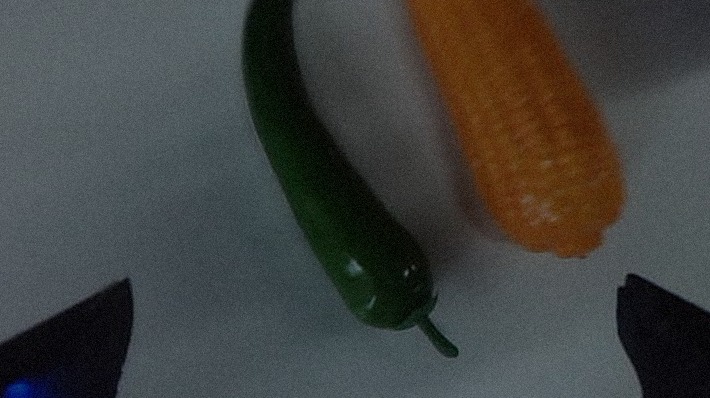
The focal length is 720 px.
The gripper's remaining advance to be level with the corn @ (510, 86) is 10 cm.
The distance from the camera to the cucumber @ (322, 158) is 24 cm.
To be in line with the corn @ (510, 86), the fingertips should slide 4 cm to the right.
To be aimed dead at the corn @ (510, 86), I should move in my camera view up.
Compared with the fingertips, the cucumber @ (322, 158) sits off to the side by 2 cm to the left.
